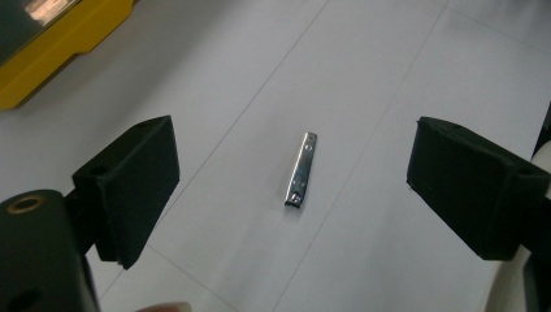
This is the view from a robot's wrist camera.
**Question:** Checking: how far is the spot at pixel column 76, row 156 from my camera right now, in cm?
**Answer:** Roughly 20.0 centimetres.

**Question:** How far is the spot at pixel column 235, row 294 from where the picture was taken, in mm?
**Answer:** I'd estimate 173 millimetres.

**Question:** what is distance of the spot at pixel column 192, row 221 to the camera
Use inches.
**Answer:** It's roughly 7.4 inches from the lens.

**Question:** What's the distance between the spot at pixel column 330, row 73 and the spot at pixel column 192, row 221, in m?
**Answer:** Somewhere around 0.155 metres.

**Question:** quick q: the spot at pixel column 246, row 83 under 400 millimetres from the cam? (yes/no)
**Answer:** Yes

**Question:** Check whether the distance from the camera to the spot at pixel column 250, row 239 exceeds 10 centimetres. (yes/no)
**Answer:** Yes

